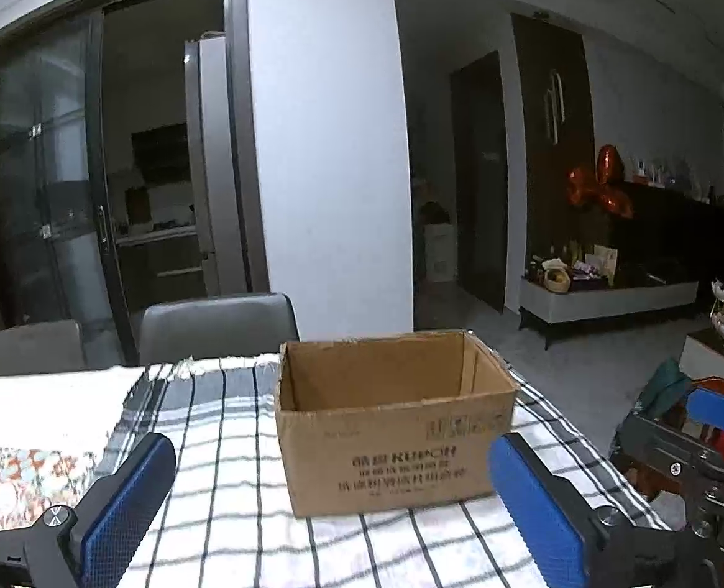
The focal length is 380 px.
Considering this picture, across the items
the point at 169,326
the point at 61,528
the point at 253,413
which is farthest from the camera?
the point at 169,326

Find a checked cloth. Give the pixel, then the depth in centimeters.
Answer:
[238,526], 34.5 centimeters

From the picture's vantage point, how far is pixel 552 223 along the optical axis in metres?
2.438

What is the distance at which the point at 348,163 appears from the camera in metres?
1.414

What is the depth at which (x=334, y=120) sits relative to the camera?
1355 millimetres

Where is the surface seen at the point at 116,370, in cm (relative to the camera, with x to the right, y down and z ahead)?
(-53.9, 16.1, 70.3)

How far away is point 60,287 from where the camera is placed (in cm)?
139.8

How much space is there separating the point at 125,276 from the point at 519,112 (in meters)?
3.602

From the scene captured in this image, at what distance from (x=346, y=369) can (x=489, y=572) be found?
0.952 feet

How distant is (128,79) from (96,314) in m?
2.691

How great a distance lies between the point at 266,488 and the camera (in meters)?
0.405

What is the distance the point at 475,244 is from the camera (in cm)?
330.7

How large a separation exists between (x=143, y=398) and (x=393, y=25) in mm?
1550

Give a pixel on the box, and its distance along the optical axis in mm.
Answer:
(393,433), 329 mm

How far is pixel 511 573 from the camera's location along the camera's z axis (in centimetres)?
27.4

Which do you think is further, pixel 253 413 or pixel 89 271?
pixel 89 271

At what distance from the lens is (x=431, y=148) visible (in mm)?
3679

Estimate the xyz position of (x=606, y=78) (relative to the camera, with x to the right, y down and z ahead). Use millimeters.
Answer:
(1948, -1733, 2193)

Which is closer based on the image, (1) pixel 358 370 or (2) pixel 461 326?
(1) pixel 358 370
